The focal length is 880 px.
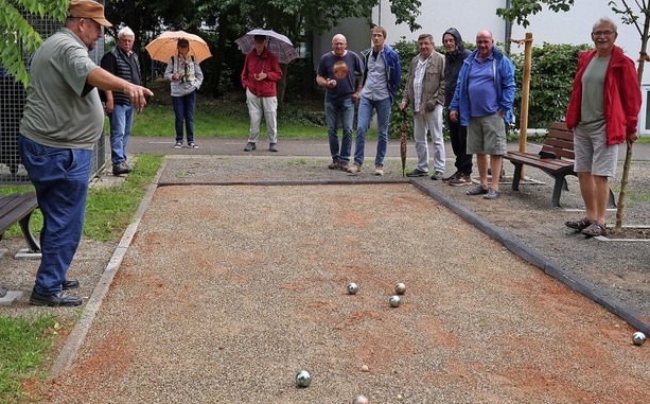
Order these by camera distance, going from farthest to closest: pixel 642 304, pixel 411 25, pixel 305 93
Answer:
pixel 305 93 > pixel 411 25 > pixel 642 304

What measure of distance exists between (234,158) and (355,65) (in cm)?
300

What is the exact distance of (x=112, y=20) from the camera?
25.7 meters

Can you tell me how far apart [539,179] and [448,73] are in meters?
2.31

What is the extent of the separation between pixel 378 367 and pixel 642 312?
216cm

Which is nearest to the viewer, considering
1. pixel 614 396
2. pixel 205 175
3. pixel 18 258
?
pixel 614 396

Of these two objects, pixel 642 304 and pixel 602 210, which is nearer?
pixel 642 304

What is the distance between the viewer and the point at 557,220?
376 inches

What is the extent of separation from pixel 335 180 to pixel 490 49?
2853mm

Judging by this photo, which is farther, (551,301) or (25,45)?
(551,301)

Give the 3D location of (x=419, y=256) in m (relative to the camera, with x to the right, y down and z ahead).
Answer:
(0.84, 0.48, 7.81)

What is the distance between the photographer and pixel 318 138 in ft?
64.6

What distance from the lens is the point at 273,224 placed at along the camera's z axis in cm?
913

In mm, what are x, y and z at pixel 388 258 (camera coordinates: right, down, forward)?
(555, 490, 7700)

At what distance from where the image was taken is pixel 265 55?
50.6 feet

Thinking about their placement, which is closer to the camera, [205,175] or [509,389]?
[509,389]

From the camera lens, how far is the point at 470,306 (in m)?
6.20

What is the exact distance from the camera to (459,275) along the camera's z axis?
281 inches

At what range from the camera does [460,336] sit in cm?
550

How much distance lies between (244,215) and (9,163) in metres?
3.34

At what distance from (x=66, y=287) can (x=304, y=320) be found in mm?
1854

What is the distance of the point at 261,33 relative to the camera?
1548 centimetres

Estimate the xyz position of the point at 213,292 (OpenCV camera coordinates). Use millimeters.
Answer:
(-816, 661, 6471)
